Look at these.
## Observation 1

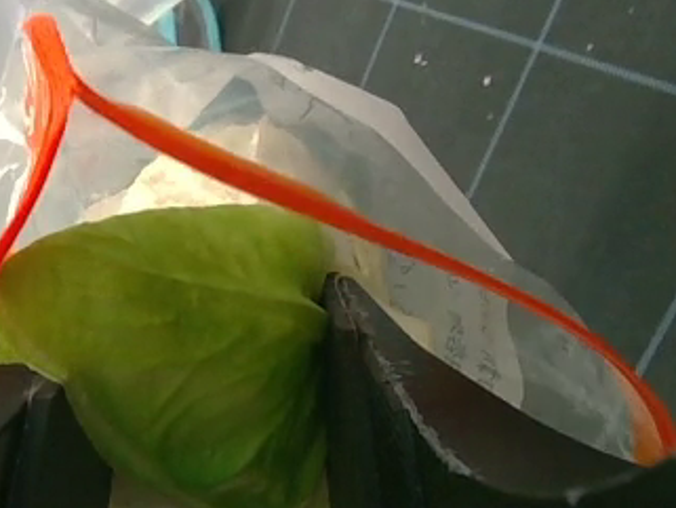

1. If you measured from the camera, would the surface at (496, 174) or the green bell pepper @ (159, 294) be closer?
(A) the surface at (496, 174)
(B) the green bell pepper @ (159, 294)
B
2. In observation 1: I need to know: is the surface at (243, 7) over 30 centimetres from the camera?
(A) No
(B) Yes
B
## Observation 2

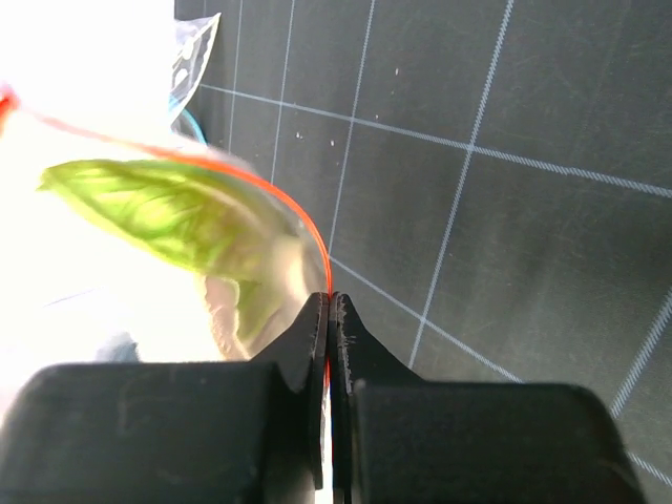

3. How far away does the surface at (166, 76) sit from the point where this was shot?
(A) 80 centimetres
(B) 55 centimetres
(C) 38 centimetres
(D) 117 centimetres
B
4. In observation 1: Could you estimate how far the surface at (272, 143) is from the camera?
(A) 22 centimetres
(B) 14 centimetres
B
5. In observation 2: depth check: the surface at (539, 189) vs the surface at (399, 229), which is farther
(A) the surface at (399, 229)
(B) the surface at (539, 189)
A
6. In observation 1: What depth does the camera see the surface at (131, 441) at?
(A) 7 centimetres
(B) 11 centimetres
B
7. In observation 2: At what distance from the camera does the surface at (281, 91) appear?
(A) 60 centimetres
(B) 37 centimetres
B
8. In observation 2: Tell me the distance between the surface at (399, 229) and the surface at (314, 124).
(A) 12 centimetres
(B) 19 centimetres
A
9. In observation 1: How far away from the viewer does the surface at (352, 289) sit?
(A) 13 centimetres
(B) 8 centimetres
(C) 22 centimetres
A
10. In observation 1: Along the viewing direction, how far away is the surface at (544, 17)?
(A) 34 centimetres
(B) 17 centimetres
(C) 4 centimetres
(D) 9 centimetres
A
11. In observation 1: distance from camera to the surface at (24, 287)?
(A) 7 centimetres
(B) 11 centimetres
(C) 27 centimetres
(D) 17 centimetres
B
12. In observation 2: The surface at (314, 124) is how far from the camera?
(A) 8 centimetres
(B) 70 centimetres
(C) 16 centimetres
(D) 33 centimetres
D
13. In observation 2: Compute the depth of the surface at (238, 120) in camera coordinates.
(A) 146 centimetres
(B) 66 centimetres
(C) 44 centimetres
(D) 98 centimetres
C
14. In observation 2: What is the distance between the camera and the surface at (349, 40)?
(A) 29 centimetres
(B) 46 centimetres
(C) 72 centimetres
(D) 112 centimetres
A
